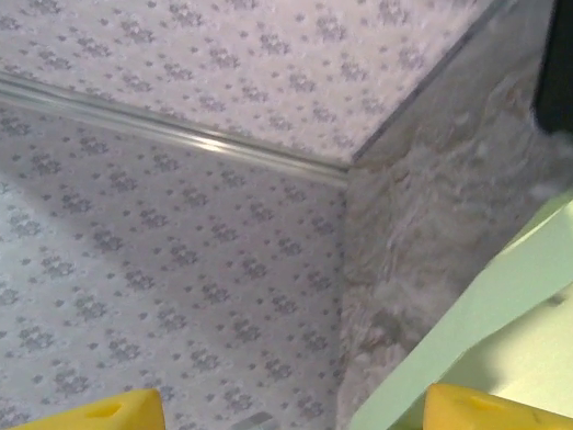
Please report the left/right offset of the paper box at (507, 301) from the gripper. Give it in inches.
That's 3.2 in to the right.

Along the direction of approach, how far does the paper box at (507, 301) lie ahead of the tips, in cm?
The paper box at (507, 301) is 6.5 cm ahead.

